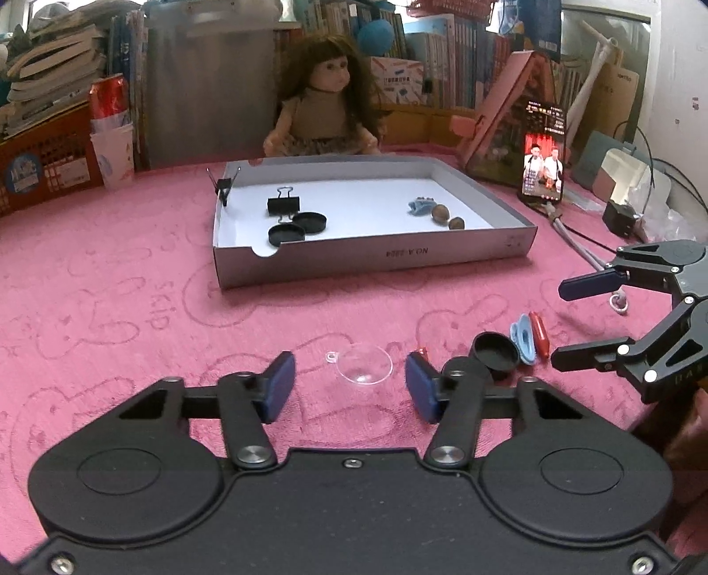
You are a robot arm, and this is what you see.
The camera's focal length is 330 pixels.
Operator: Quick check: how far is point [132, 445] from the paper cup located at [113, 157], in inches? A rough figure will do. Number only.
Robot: 20
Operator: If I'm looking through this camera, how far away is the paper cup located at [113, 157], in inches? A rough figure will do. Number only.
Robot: 15
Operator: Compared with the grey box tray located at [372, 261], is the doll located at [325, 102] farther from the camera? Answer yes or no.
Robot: yes
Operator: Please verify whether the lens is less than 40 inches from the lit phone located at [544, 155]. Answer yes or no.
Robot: yes
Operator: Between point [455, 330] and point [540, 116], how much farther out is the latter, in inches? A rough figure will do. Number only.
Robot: 8
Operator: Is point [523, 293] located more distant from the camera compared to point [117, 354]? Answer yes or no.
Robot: yes
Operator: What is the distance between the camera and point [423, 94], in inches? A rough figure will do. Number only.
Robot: 24
